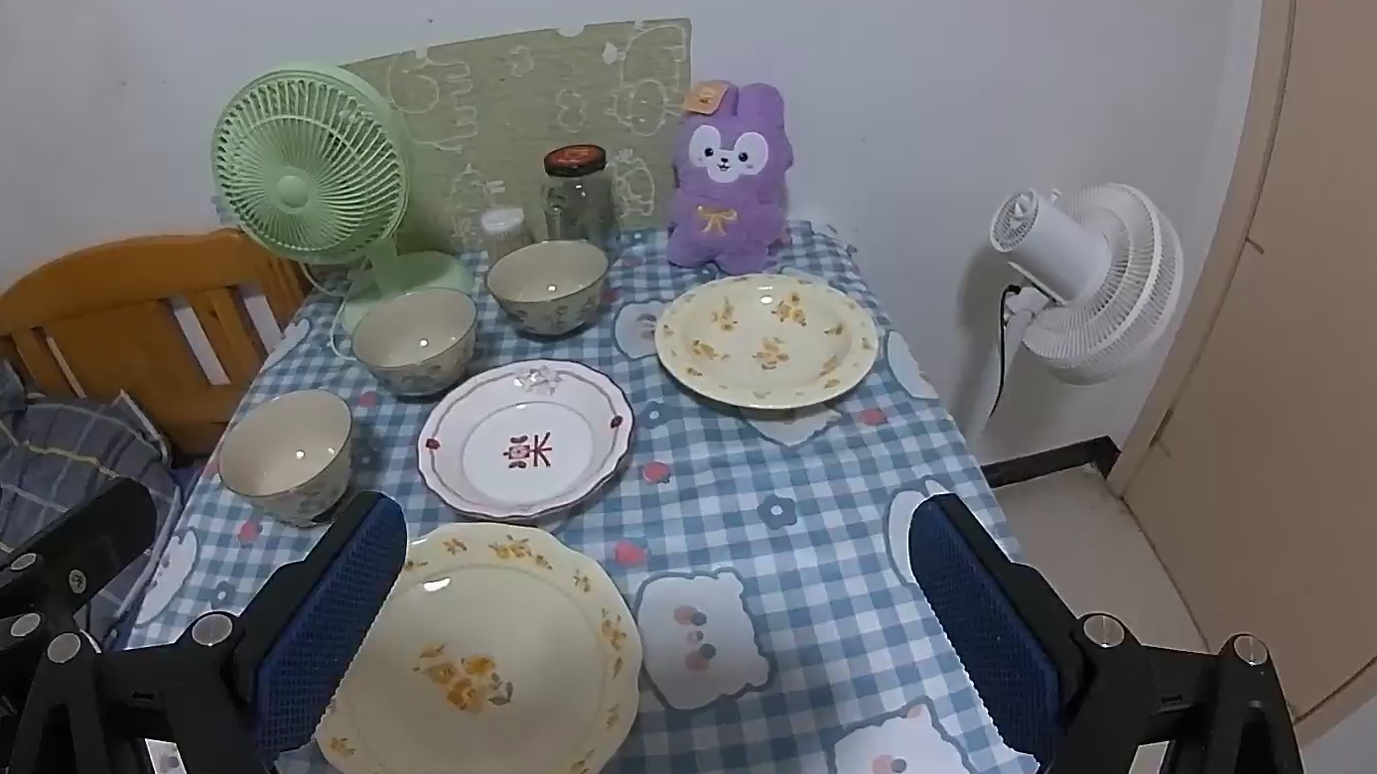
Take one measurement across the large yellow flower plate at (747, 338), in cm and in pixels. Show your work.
True span ≈ 20.5 cm
Opposite edges: (656, 342), (877, 342)
Span in pixels = 877 - 656 = 221 px
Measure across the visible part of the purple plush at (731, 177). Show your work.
True span ≈ 12.6 cm
Opposite edges: (676, 173), (785, 181)
Span in pixels = √((785 - 676)² + (181 - 173)²) = 109 px
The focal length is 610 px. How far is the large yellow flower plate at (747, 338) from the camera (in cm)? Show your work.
Distance from the camera = focal length · true span / span in pixels = 610 · 20.5 / 221 = 56.6 cm
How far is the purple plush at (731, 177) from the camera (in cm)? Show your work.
Distance from the camera = focal length · true span / span in pixels = 610 · 12.6 / 109 = 70.5 cm
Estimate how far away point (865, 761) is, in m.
0.274
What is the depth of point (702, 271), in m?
0.721
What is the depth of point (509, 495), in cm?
45.7
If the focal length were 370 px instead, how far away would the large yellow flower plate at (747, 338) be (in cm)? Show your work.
Distance from the camera = focal length · true span / span in pixels = 370 · 20.5 / 221 = 34.3 cm
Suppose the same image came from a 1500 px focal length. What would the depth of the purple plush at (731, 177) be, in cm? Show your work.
Distance from the camera = focal length · true span / span in pixels = 1500 · 12.6 / 109 = 173.4 cm
